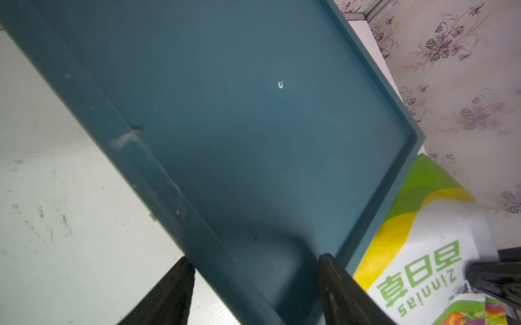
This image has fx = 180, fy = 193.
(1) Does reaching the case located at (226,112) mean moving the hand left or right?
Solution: The answer is left.
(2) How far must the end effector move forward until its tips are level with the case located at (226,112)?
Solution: Something like 3.5 cm.
